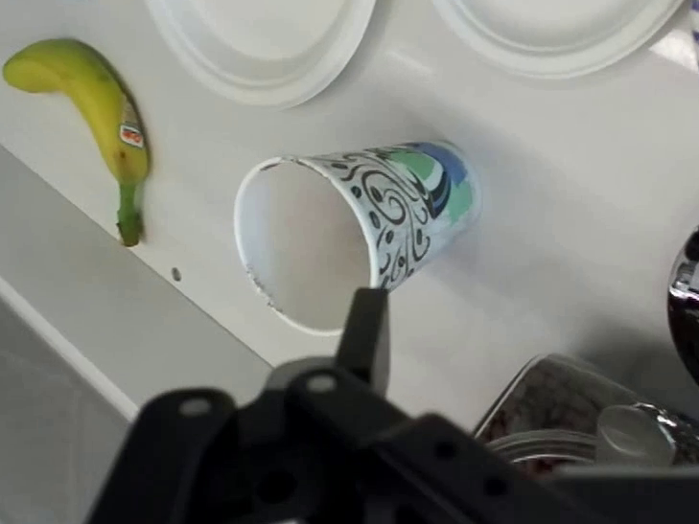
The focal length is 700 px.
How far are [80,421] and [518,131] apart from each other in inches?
14.00

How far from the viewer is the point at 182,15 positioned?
1.609ft

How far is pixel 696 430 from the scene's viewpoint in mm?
304

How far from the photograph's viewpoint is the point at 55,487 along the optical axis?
0.47m

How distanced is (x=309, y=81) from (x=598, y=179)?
0.18m

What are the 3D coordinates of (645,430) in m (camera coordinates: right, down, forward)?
(0.102, 0.058, 0.233)

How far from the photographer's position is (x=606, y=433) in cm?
23.7

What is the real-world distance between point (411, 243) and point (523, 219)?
0.08m

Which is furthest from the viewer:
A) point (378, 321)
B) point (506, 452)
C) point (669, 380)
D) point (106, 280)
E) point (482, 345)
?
point (106, 280)

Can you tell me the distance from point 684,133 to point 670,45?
40mm

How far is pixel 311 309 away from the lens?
0.35m

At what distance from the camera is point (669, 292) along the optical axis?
0.32 meters

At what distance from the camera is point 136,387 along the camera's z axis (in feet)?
1.74

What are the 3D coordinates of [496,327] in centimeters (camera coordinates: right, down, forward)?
(8.7, 3.9, 41.1)

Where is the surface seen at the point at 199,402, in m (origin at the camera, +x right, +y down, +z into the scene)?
(-0.022, 0.021, 0.112)

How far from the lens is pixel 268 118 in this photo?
480mm

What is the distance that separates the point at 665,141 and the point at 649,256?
5.9 cm

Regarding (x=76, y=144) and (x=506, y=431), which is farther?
(x=76, y=144)

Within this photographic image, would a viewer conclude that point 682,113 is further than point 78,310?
No

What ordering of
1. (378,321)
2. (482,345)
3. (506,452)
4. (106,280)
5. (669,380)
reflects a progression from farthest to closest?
(106,280) > (482,345) > (669,380) > (506,452) > (378,321)

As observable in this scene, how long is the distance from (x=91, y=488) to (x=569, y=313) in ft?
1.04

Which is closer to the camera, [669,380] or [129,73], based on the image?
[669,380]

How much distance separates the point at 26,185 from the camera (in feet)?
2.29
